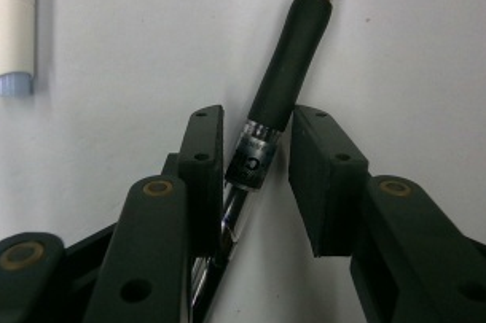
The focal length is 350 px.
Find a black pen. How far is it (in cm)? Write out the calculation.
Location: (308, 18)
Edges: (241, 136), (275, 150)
Size in the image = √((275 − 241)² + (150 − 136)²) = 37 px
Actual size ≈ 1.0 cm
Depth = focal length × actual size ÷ size in the image = 350 × 1.0 ÷ 37 = 9.5 cm
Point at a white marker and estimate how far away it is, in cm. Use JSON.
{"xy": [5, 62], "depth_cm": 10.4}
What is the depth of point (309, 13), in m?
0.100
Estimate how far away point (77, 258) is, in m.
0.064
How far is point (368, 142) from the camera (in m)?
0.109
